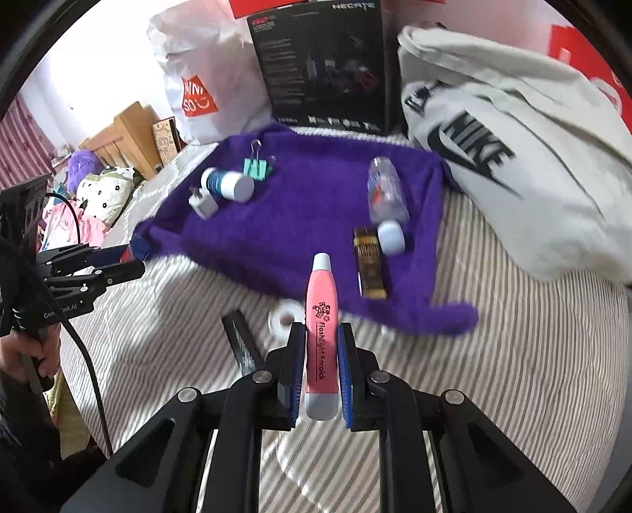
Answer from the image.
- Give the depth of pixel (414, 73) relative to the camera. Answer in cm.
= 22.6
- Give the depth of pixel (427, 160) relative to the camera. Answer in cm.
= 24.3
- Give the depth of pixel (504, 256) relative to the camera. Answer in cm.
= 20.6
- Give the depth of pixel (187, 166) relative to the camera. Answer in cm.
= 39.4
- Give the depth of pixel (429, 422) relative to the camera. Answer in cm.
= 6.1
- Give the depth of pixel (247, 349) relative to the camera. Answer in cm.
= 18.7
